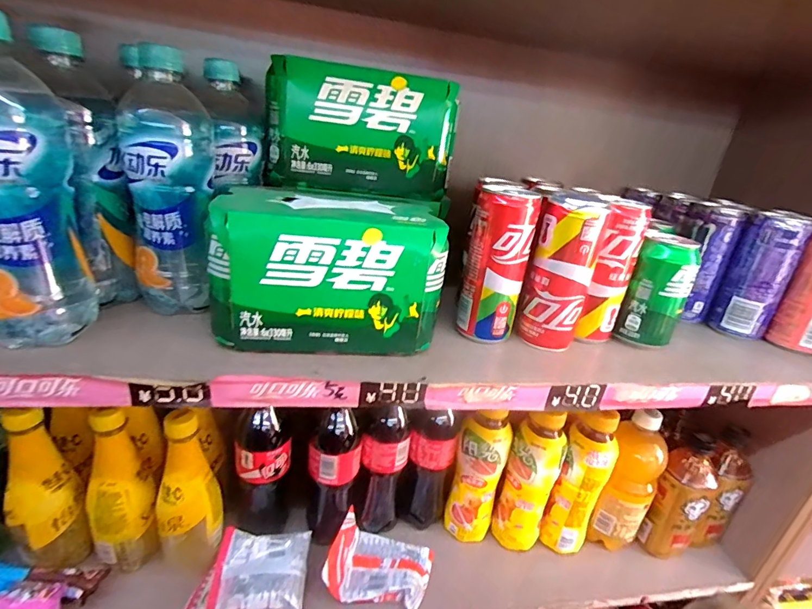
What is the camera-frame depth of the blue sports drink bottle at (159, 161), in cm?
37.6
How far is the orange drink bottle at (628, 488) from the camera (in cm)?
56.4
